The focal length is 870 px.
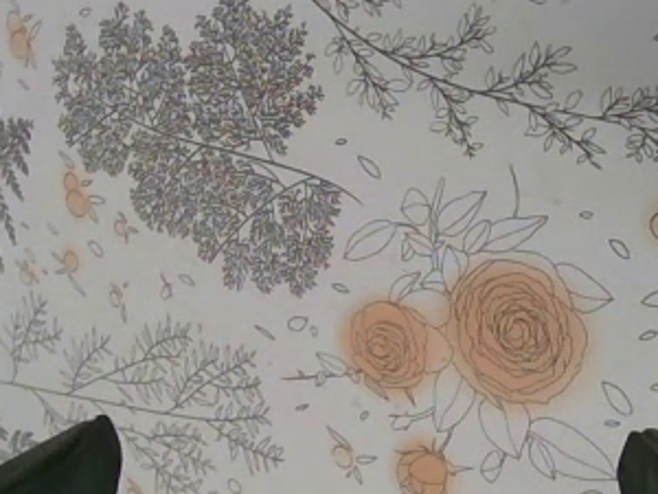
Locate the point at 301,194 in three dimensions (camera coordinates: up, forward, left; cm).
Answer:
(1.5, 25.4, 0.8)

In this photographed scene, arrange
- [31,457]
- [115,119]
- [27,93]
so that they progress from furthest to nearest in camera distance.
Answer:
[27,93], [115,119], [31,457]

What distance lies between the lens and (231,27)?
0.259m

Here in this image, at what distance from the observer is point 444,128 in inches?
8.66

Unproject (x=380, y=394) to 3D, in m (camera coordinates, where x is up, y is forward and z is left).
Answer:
(-0.043, 0.251, -0.015)

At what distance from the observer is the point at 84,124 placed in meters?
0.311

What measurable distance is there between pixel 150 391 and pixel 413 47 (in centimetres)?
16.9

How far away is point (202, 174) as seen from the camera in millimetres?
279

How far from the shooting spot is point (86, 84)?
306mm

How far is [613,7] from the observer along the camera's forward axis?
188 mm

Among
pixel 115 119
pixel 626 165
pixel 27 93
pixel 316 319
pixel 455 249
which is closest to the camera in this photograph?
pixel 626 165

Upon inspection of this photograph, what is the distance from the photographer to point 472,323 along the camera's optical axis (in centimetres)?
22.6

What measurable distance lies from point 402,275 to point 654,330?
7.1cm

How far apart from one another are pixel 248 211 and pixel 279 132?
0.093 ft

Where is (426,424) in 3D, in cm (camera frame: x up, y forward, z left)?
(-5.1, 24.2, -2.8)

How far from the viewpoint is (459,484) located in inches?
9.40

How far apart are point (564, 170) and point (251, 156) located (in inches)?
3.96

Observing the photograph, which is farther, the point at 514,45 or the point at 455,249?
the point at 455,249

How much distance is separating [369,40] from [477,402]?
0.327ft

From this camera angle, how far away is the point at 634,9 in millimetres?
185

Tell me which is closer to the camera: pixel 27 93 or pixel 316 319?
pixel 316 319

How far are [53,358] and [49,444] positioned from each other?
241 millimetres
